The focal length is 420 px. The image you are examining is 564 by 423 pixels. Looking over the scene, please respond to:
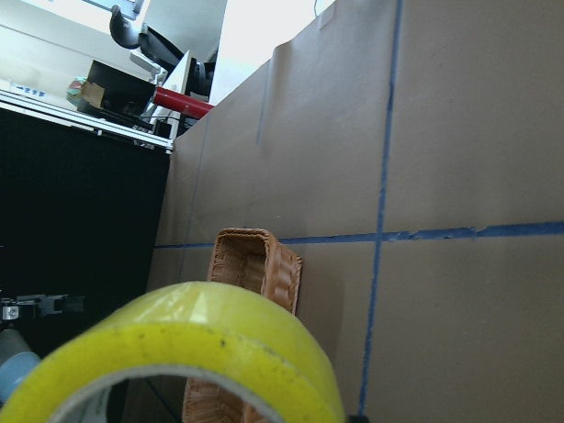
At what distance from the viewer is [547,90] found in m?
0.346

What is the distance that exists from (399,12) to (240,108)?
21.90 inches

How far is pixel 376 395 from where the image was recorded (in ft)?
1.453

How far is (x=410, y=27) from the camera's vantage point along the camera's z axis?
1.711ft

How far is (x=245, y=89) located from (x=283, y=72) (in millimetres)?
203

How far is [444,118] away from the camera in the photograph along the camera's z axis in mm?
440

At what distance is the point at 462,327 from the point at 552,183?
140 millimetres

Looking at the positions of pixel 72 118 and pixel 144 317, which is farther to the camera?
pixel 72 118

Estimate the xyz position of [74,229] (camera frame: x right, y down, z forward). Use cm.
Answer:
(-72.7, 6.5, 150.0)

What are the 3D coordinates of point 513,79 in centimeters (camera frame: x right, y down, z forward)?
(20.7, -11.8, 37.6)

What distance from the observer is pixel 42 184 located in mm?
1471

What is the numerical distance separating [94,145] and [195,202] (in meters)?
0.593

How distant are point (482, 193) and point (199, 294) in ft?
1.079

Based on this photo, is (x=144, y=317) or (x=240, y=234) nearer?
(x=144, y=317)

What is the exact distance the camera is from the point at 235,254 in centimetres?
77.8

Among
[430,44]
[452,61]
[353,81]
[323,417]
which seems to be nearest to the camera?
[323,417]

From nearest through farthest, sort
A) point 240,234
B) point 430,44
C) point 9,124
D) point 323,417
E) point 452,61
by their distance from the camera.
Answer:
point 323,417, point 452,61, point 430,44, point 240,234, point 9,124

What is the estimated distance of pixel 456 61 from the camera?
0.442 meters

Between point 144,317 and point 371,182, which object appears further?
point 371,182

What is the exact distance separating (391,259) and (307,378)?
37.3 centimetres

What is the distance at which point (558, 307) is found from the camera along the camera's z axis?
11.95 inches

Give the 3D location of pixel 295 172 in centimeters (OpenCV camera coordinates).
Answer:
(2.2, -6.6, 71.1)

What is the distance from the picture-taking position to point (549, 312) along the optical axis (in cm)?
30.8
